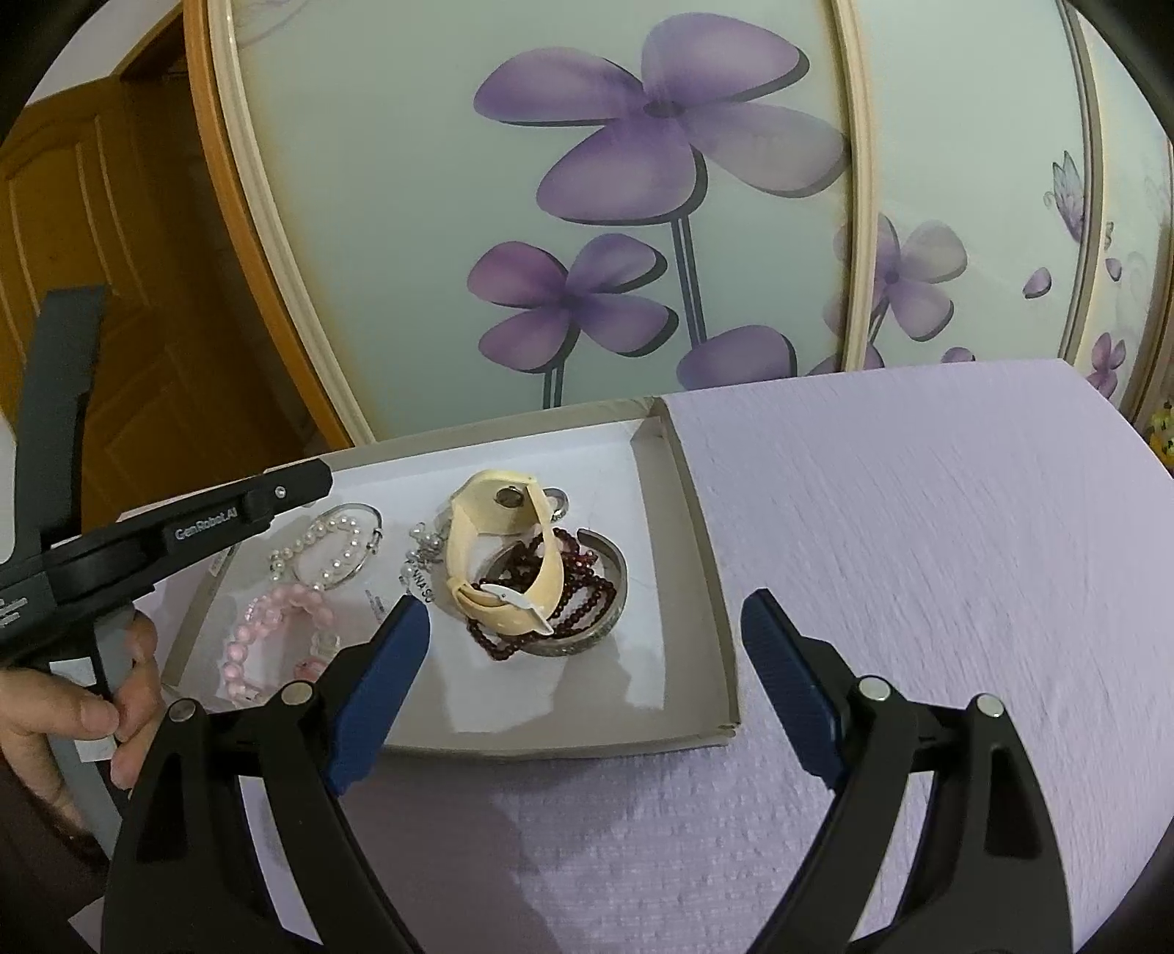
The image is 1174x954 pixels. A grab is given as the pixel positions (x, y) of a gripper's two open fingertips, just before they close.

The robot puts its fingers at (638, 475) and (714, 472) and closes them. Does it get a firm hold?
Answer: Yes

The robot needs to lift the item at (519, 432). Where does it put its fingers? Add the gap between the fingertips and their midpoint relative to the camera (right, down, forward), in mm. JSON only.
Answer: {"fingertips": [[635, 450], [681, 420]], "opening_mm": 37, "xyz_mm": [42, -24, 260]}

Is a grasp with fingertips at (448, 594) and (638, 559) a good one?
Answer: Yes

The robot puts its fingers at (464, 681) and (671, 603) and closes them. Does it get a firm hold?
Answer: No

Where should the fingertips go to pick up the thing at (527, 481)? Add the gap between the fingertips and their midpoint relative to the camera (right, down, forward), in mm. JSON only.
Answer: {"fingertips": [[445, 607], [627, 533]], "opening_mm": 90, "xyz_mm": [-22, 43, 200]}

